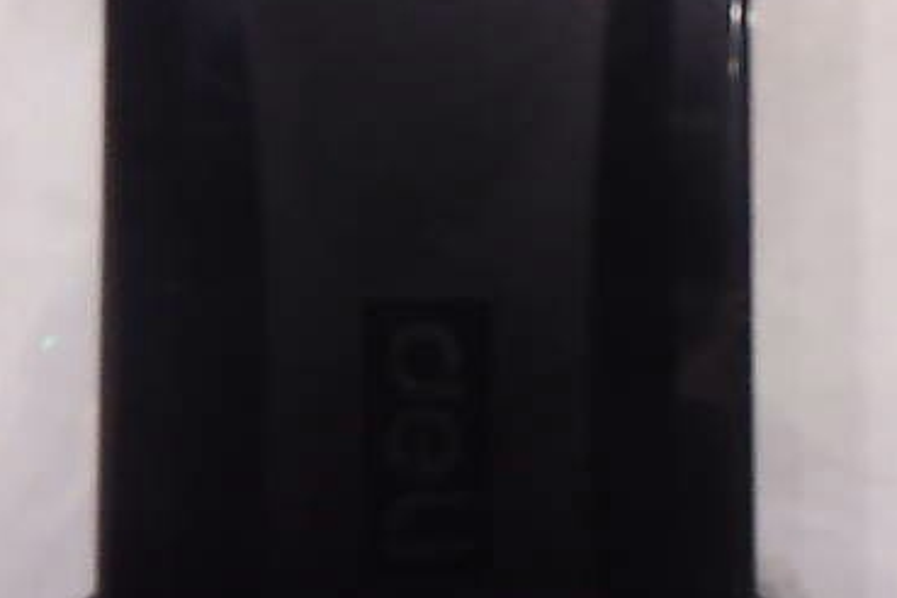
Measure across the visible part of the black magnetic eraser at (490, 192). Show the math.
True span ≈ 4.7 cm
Edges: (108, 192), (747, 192)
Apparent span = 747 - 108 = 639 px
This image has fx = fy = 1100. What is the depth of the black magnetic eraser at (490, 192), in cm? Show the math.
Depth = focal length * true span / apparent span = 1100 * 4.7 / 639 = 8.1 cm
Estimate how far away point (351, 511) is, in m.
0.079
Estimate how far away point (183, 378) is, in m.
0.080
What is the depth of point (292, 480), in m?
0.079
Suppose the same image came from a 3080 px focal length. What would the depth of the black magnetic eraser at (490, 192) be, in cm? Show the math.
Depth = focal length * true span / apparent span = 3080 * 4.7 / 639 = 22.7 cm
